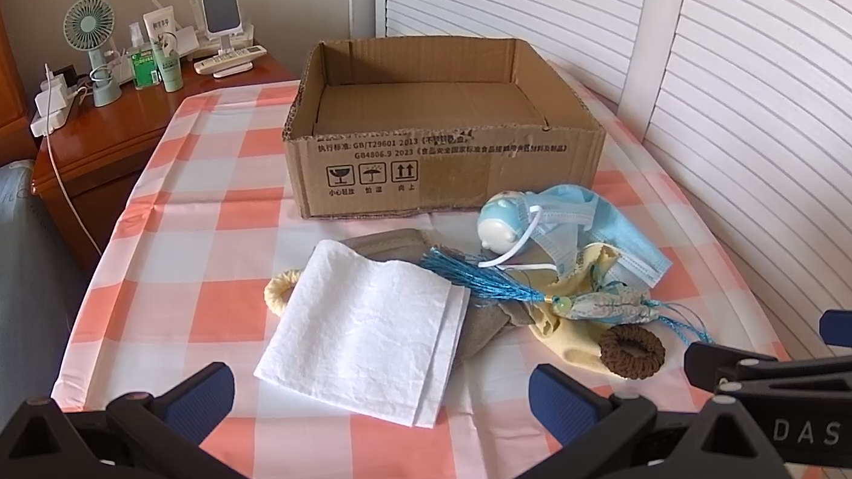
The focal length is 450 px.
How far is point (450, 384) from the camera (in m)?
0.261
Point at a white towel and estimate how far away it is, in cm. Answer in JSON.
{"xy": [365, 338], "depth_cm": 26.6}
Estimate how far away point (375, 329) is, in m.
0.268
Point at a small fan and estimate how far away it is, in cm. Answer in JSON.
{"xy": [89, 20], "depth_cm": 60.8}
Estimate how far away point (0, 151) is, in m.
0.607
